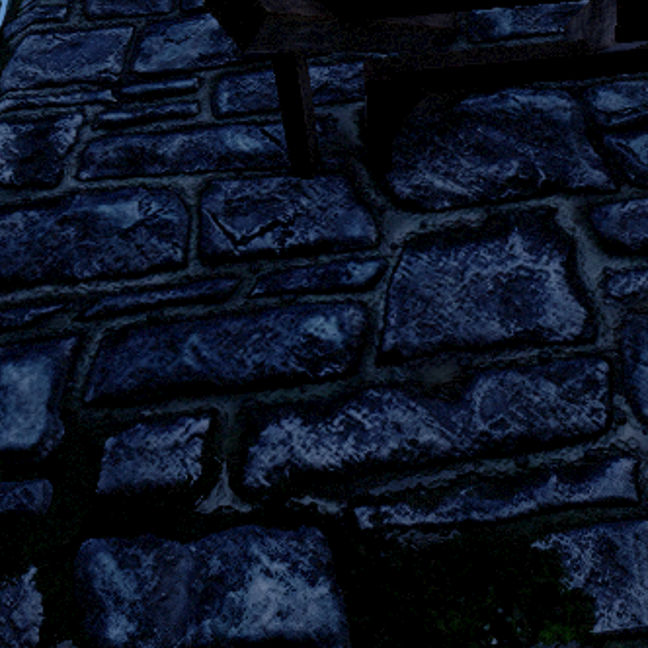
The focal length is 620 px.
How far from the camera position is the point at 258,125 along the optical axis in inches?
131

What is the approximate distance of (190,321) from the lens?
8.40ft

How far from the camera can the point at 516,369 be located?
2239mm

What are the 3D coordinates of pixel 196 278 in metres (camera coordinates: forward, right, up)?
(2.70, -0.52, 0.17)

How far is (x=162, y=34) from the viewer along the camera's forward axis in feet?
12.9

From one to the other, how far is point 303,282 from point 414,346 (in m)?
0.56

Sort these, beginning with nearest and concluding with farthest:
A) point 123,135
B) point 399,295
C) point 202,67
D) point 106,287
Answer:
point 399,295
point 106,287
point 123,135
point 202,67

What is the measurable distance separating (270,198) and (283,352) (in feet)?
2.86

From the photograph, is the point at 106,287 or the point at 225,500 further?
the point at 106,287

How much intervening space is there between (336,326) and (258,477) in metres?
0.68

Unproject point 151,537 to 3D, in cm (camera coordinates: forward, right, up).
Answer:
(199, -56, -70)

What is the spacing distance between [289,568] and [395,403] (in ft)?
2.27

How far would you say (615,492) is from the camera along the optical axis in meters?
1.89

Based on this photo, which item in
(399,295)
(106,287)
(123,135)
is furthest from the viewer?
(123,135)

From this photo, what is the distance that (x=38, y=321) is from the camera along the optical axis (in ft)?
8.68

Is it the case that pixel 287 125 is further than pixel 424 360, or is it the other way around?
pixel 287 125

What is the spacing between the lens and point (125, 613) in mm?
1842

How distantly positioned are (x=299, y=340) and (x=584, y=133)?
1.74 meters

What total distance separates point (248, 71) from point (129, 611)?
9.25 ft

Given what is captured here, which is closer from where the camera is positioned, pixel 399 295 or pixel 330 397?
pixel 330 397

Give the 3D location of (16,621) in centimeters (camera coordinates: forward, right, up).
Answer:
(187, -93, -91)

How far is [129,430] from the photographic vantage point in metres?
2.26

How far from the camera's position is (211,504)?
204 centimetres
